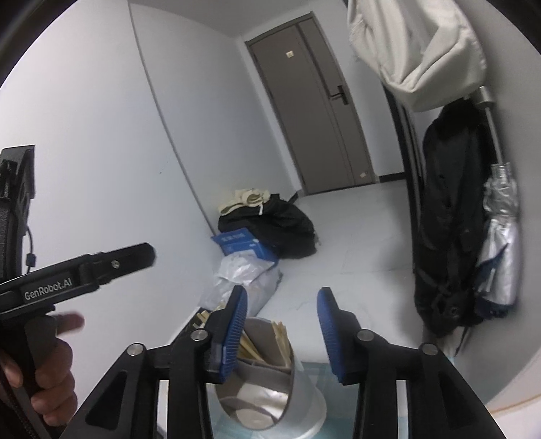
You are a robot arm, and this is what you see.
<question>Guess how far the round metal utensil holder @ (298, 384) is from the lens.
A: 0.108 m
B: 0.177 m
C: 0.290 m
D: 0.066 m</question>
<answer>B: 0.177 m</answer>
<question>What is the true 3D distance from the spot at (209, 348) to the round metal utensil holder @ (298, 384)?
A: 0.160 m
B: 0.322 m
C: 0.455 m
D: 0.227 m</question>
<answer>A: 0.160 m</answer>
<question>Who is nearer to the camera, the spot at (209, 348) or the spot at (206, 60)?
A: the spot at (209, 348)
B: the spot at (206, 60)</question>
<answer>A: the spot at (209, 348)</answer>
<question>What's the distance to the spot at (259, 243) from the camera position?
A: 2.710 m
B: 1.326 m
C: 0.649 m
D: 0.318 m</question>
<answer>B: 1.326 m</answer>
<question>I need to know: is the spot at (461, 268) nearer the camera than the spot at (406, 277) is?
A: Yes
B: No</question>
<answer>A: Yes</answer>
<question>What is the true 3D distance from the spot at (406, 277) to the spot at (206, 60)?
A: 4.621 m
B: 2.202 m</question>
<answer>B: 2.202 m</answer>
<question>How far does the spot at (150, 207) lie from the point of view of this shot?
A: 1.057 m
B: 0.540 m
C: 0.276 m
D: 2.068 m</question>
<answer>A: 1.057 m</answer>
